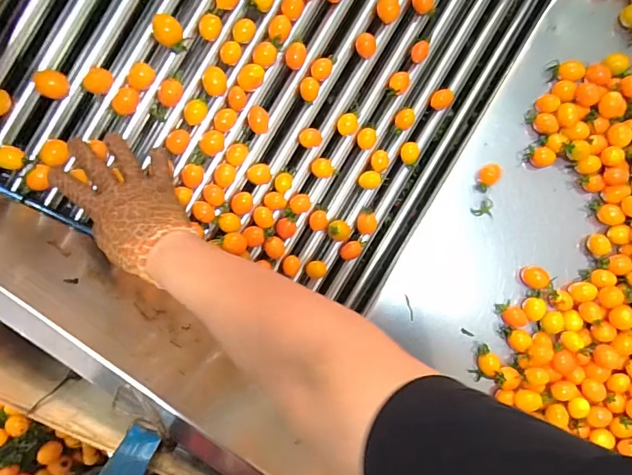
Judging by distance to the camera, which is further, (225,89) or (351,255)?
(351,255)

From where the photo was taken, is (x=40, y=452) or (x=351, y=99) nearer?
(x=351, y=99)

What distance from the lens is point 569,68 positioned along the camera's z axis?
0.539 metres

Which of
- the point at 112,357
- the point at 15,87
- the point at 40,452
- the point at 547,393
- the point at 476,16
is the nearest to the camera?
the point at 112,357

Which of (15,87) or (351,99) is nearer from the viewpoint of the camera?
(15,87)

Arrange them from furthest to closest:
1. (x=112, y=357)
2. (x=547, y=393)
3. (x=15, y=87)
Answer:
(x=547, y=393), (x=15, y=87), (x=112, y=357)

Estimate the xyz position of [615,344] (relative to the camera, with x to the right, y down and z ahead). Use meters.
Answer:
(0.350, 0.125, 0.511)

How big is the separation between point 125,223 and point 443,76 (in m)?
0.445

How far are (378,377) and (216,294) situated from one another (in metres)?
0.136

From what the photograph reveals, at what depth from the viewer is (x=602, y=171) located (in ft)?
1.729

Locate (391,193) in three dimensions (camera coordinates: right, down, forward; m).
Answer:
(0.103, -0.060, 0.603)

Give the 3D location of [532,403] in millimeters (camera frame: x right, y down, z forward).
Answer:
(253, 194, 511)

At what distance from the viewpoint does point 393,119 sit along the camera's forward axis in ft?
1.878

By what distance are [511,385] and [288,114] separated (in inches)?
16.50

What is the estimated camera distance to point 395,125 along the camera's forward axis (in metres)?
0.574

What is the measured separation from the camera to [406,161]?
585 millimetres

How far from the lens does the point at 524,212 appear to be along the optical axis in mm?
559

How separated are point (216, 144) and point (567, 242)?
1.477 ft

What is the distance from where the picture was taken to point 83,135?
45.5 centimetres

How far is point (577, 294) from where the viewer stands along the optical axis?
53.2 centimetres

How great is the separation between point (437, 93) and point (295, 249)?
279 mm

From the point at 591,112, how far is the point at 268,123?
0.390 m

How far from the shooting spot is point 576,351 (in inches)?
20.02
